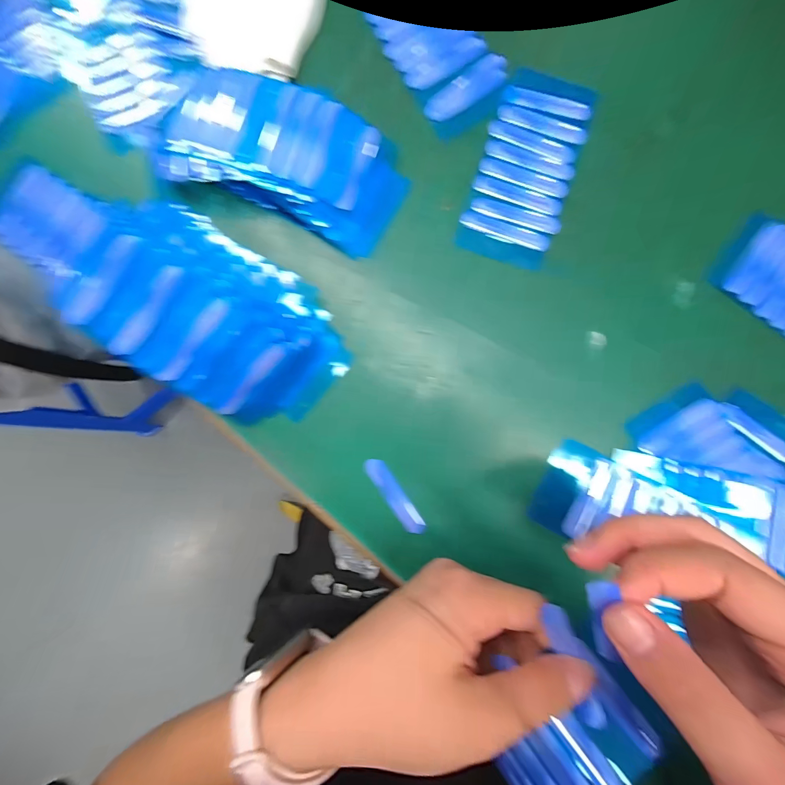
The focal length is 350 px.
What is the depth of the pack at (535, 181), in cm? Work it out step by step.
Opposite edges: (555, 79), (499, 261)
Physical size ≈ 11.9 cm
Size in pixels = √((555 − 499)² + (261 − 79)²) = 190 px
Distance from the camera = focal length × physical size / size in pixels = 350 × 11.9 / 190 = 21.9 cm
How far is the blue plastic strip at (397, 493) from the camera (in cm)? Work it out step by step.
Opposite edges: (369, 459), (420, 534)
Physical size ≈ 5.6 cm
Size in pixels = √((420 − 369)² + (534 − 459)²) = 91 px
Distance from the camera = focal length × physical size / size in pixels = 350 × 5.6 / 91 = 21.5 cm
